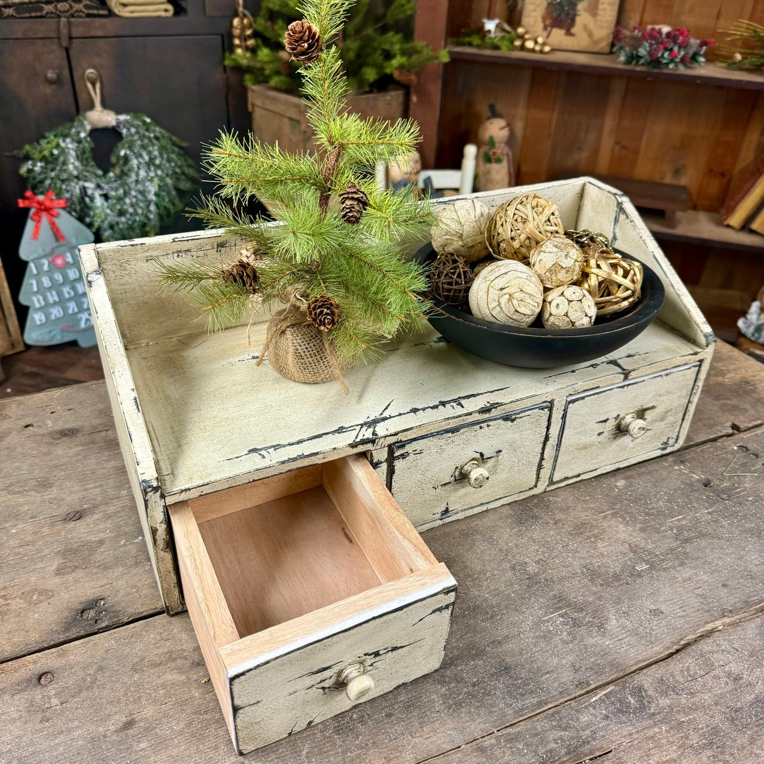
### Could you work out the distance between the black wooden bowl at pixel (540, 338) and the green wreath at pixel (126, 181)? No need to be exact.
approximately 3 feet

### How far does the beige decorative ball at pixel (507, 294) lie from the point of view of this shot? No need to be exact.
approximately 4 feet

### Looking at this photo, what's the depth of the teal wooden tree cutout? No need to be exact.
approximately 6 feet

